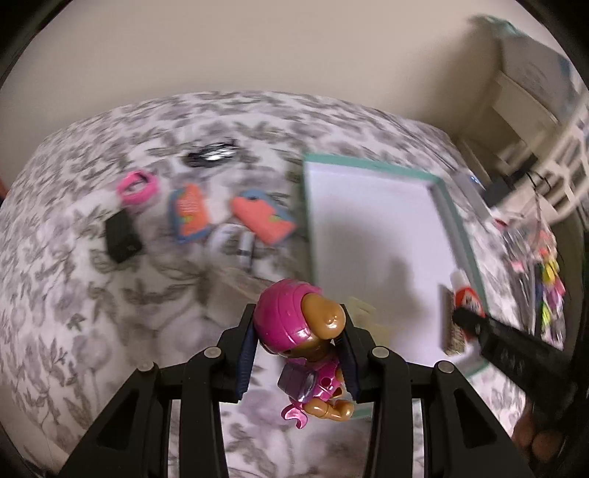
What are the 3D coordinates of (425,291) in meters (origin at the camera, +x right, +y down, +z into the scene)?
(0.159, 0.047, 0.237)

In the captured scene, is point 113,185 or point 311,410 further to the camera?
point 113,185

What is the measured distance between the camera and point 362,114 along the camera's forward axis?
403mm

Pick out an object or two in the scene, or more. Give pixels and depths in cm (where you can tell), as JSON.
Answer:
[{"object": "tray", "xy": [372, 163], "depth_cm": 28.7}, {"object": "black box", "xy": [122, 235], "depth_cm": 19.0}, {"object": "bed cover", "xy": [74, 294]}, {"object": "dark toy car", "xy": [211, 156], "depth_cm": 26.1}, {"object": "pink ring", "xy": [137, 185]}, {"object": "toy puppy", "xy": [302, 331], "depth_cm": 9.0}]

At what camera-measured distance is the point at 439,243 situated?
272mm

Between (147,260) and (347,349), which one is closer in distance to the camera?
(347,349)

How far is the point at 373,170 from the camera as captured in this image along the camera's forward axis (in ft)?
0.969

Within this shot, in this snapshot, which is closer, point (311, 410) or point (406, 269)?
point (311, 410)

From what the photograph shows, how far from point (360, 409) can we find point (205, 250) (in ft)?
0.726

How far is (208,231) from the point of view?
0.227 m

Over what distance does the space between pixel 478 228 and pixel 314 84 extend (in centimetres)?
45.0

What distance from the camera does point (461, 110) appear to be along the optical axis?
0.410 meters

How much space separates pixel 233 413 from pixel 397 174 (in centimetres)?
36.5

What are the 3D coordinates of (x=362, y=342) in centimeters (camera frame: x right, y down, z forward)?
(2.9, 3.8, 8.6)

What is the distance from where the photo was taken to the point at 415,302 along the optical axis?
22.9 cm

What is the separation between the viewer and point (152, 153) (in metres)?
0.284

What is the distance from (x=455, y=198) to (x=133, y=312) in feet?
1.684

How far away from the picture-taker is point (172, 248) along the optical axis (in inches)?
8.80
